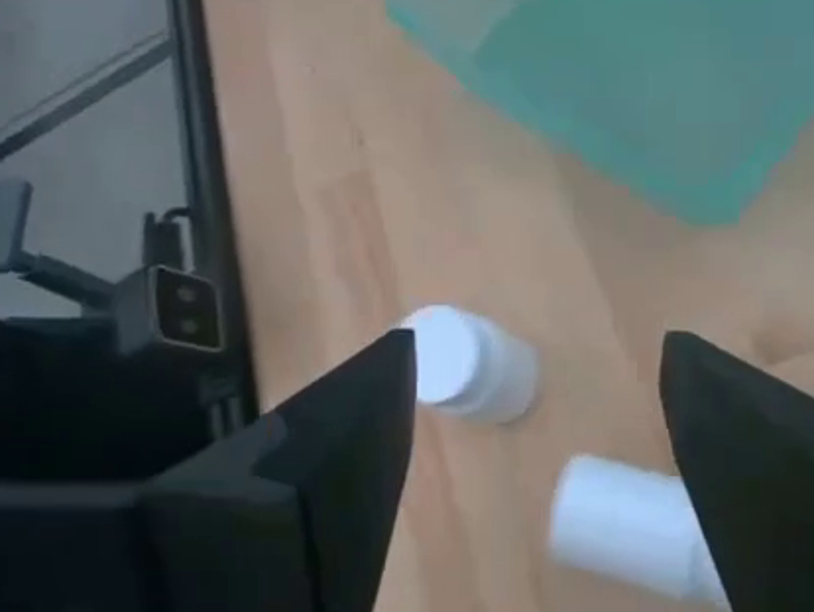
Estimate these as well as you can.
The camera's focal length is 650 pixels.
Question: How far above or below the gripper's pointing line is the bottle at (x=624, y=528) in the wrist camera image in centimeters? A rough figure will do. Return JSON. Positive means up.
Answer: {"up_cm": -10}

